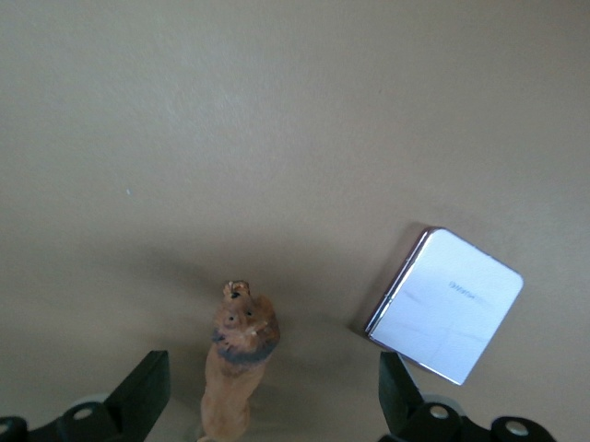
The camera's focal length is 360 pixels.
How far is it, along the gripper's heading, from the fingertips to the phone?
68 millimetres.

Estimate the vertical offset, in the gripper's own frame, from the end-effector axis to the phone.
Up: 5 millimetres.

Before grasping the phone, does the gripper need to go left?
Nope.

